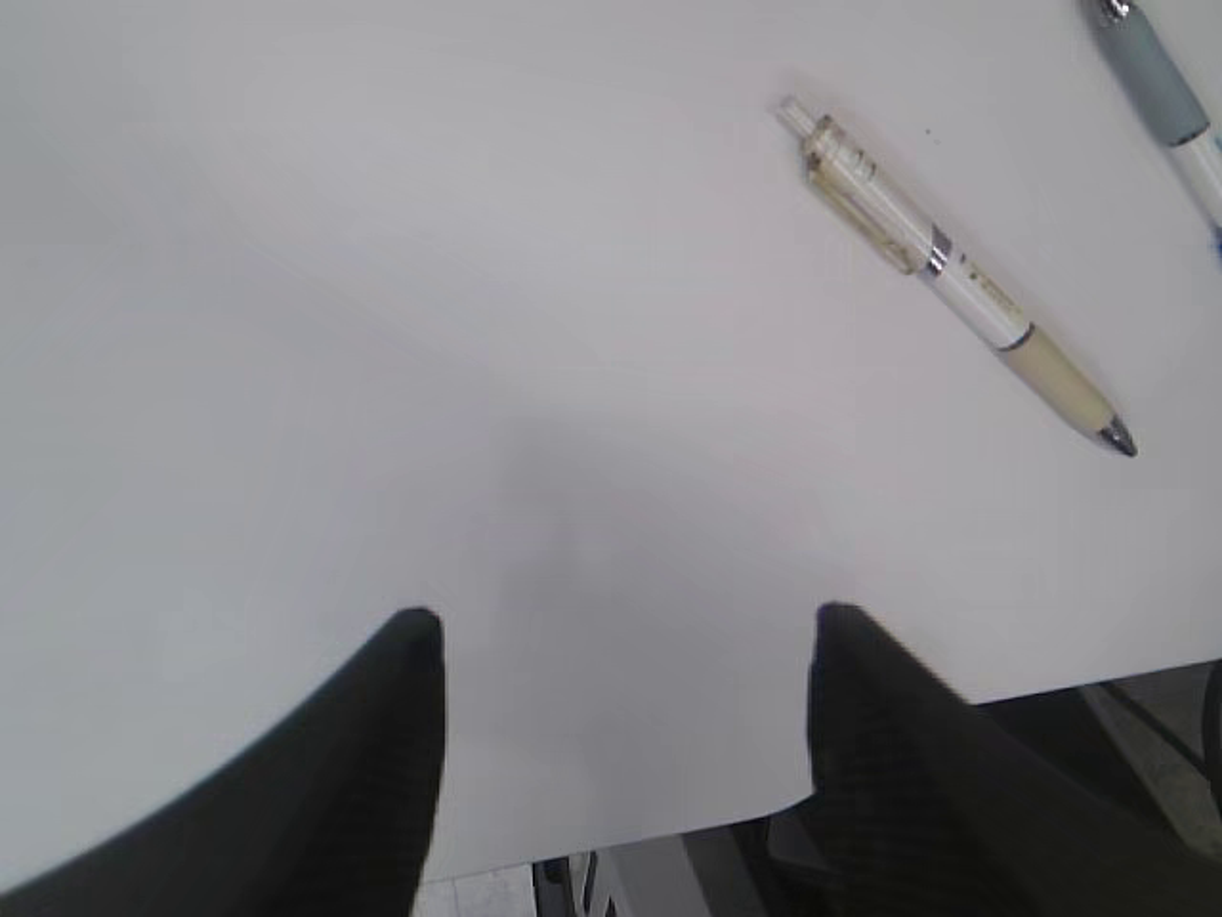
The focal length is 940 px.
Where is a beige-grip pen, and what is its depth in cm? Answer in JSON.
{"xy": [850, 180], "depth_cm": 25.7}
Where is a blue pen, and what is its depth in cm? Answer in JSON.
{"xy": [1165, 100], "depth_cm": 26.8}
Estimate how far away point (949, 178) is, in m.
0.27
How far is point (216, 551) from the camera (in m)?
0.26
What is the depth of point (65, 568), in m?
0.26
